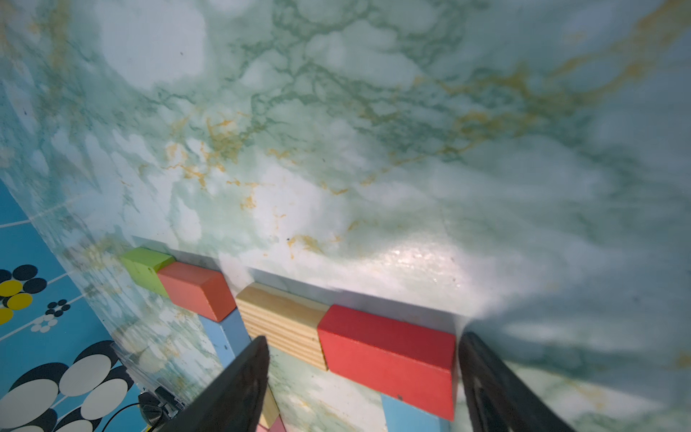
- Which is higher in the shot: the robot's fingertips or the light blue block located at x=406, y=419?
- In the shot, the robot's fingertips appear higher than the light blue block located at x=406, y=419.
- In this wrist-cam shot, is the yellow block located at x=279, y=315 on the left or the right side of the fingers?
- Left, as far as I can tell.
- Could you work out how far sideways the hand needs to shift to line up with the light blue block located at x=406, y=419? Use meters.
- 0.021 m to the right, approximately.
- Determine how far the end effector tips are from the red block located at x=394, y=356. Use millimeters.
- 14 mm from the fingertips.
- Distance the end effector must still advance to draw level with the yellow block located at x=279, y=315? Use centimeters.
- 2.4 cm or so.
